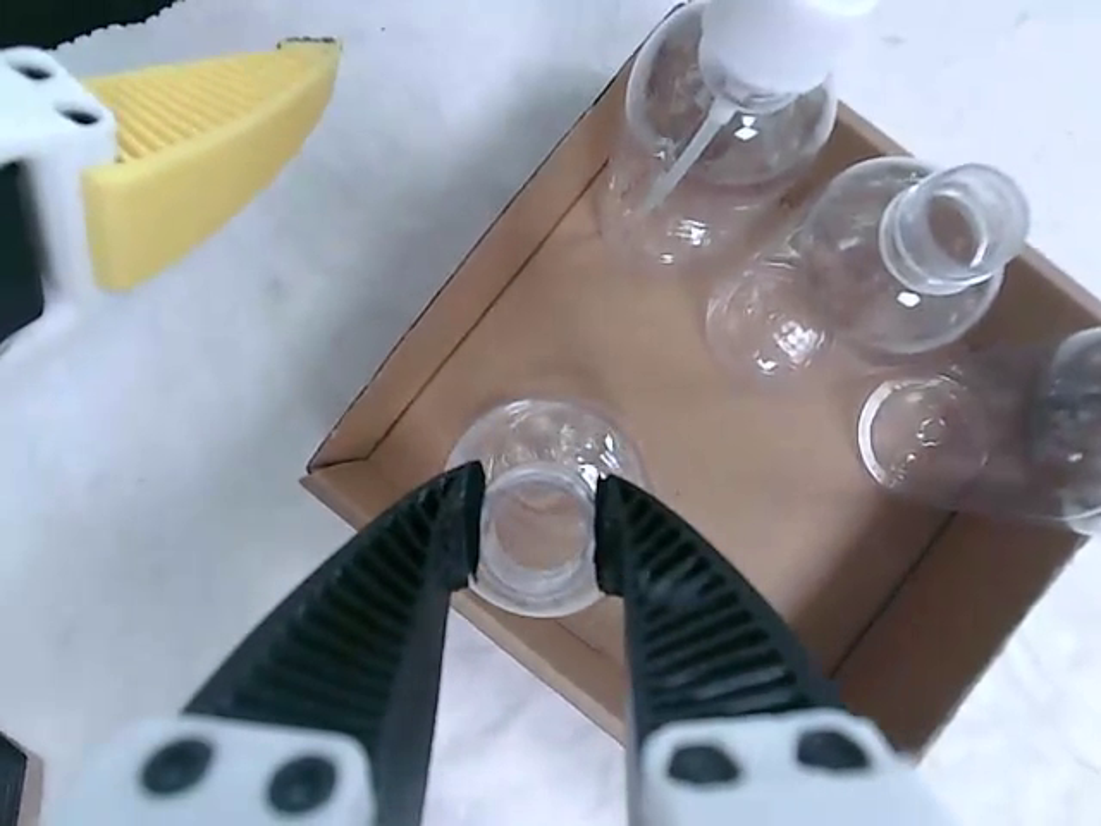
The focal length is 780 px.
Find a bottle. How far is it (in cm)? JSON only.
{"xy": [731, 104], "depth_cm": 14.3}
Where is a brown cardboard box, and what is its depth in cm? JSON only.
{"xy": [900, 594], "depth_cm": 23.1}
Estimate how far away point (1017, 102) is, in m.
0.25
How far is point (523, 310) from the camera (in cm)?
24.0
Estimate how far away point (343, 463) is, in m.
0.21
